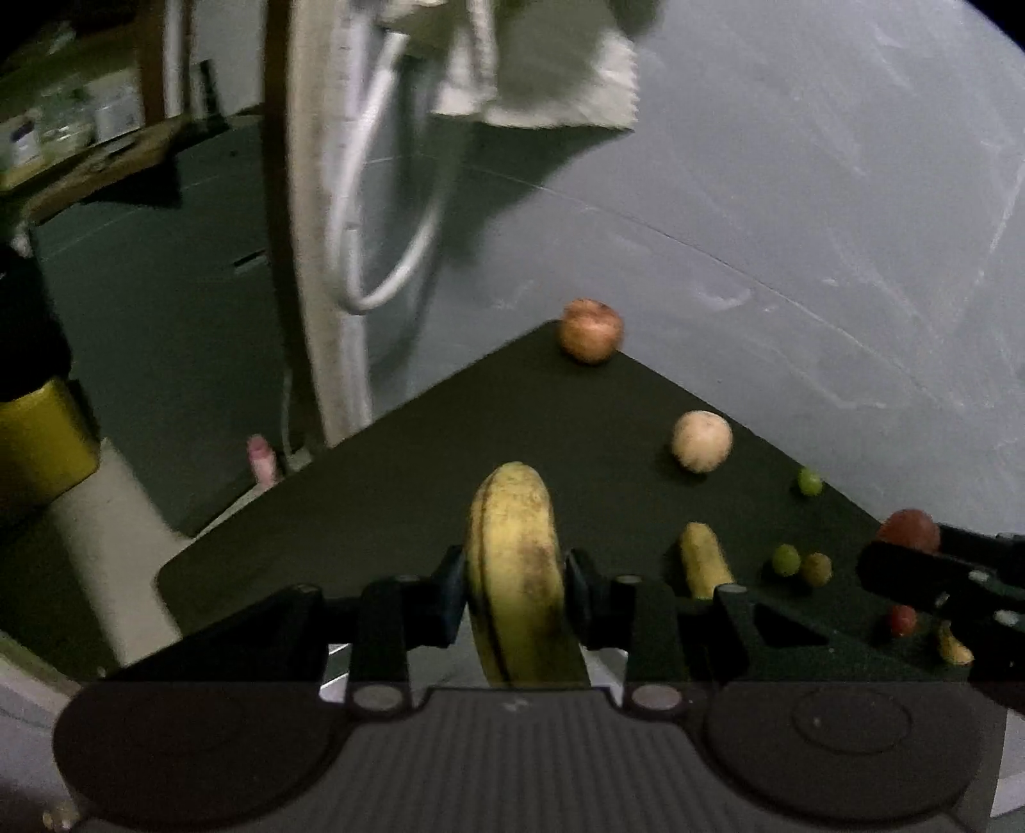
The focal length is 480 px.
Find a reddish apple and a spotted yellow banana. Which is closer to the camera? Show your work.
Reddish apple: pixel (590, 330), depth: about 43.4 cm
Spotted yellow banana: pixel (513, 564), depth: about 13.8 cm
Depths: 13.8 < 43.4
Closer to the camera: spotted yellow banana
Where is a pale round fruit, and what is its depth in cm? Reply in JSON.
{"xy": [702, 441], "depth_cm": 36.1}
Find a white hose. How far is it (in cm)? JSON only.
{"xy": [352, 191], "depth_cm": 35.2}
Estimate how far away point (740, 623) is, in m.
0.08
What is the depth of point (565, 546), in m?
0.32
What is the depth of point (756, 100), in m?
0.27
